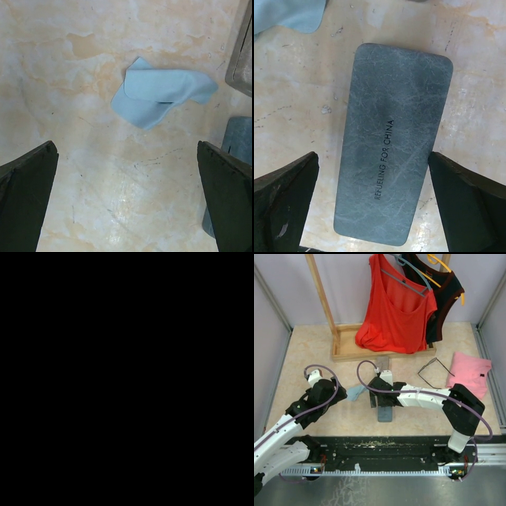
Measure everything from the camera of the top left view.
Q1. Give me the range from the camera to the blue cloth @ (163,95). Use a full sentence.
A1. The range from the camera to the blue cloth @ (163,95) is 11.1 inches.

Q2. How far to the side of the end effector does the blue cloth @ (163,95) lie? Use a full sentence.
A2. In the left-right direction, the blue cloth @ (163,95) is displaced from the claw by 1.6 inches right.

